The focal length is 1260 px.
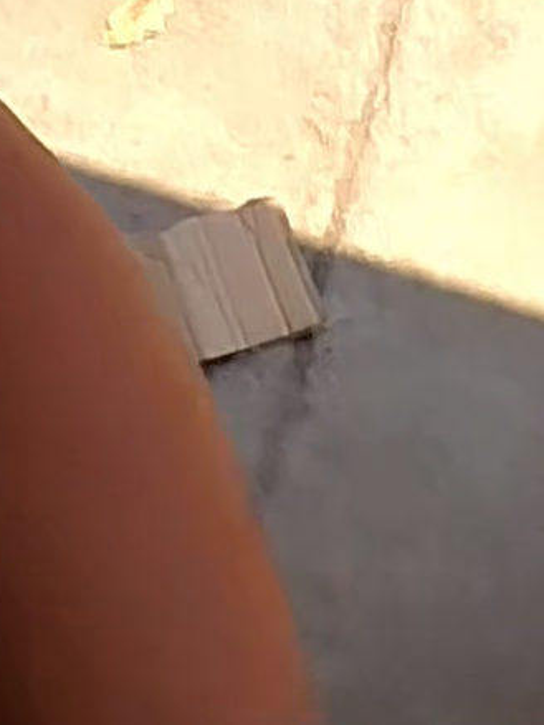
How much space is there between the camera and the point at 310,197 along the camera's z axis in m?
0.880

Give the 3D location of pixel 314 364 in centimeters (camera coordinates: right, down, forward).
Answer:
(2.8, 0.1, 83.8)

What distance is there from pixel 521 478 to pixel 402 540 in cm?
8.9

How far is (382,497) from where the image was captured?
0.821 m

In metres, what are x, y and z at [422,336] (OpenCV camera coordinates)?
(0.100, -0.018, 0.849)

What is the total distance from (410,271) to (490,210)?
79 mm

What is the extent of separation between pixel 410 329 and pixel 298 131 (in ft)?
0.553

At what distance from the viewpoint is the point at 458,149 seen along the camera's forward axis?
0.915 meters

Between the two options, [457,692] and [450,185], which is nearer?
[457,692]

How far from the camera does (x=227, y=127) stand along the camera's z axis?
893mm

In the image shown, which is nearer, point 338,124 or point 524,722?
point 524,722

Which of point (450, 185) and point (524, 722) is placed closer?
point (524, 722)

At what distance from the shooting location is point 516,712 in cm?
78.8

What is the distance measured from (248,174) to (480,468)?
0.838ft

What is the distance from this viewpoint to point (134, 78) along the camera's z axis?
90.8 cm

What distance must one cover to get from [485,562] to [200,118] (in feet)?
1.190

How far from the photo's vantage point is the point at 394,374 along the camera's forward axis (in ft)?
2.764

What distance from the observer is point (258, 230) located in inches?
33.31

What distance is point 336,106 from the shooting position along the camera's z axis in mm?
914

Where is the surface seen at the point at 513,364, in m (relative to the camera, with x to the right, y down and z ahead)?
(0.160, 0.000, 0.853)

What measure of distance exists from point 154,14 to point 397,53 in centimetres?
18.3
